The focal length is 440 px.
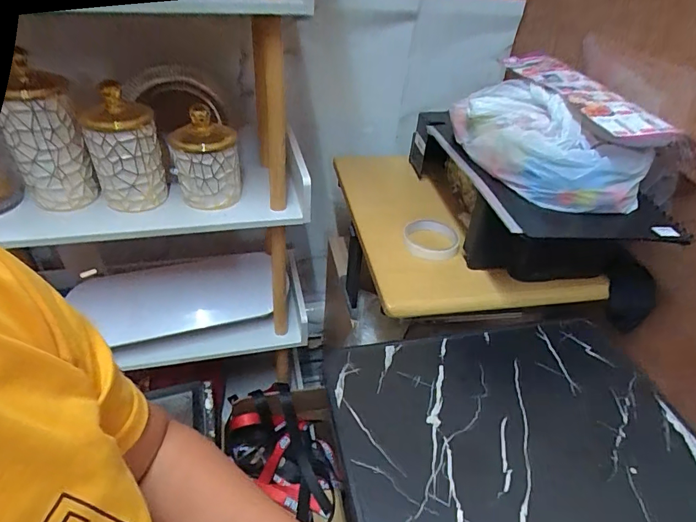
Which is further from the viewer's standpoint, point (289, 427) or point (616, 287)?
point (289, 427)

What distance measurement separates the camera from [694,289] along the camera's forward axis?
62.7 centimetres

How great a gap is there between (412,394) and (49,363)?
388 mm

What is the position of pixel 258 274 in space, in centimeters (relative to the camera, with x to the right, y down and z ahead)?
(-19.7, 3.0, 96.1)

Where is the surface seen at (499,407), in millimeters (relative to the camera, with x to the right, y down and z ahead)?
(174, 168, 503)

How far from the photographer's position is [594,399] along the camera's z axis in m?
0.52

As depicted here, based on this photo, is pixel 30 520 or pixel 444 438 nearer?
pixel 30 520

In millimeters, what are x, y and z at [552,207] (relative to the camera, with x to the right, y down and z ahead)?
(268, -70, 572)

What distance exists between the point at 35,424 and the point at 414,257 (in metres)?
0.54

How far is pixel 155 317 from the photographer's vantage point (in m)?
0.91

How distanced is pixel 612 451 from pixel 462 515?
0.627 feet

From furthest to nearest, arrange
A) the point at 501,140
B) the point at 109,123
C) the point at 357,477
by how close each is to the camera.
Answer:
1. the point at 109,123
2. the point at 501,140
3. the point at 357,477

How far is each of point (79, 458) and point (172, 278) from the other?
77.4 centimetres

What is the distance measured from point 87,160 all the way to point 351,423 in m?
0.62

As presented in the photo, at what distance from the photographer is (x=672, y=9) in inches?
25.41

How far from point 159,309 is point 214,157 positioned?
376mm

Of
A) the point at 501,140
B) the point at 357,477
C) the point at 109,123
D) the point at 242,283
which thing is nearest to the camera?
the point at 357,477

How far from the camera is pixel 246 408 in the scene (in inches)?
38.45

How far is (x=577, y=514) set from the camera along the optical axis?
0.42 m

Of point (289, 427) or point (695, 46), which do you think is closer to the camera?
point (695, 46)

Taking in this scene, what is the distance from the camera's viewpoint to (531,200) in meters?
0.58

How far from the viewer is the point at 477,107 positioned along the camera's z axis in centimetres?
67.6

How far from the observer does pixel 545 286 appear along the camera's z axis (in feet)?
2.09
